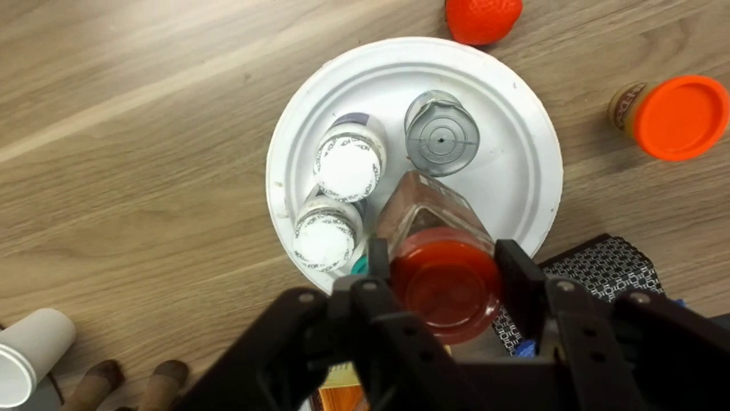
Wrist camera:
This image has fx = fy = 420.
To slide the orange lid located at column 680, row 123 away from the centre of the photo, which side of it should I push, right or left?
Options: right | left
left
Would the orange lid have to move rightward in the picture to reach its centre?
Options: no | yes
no
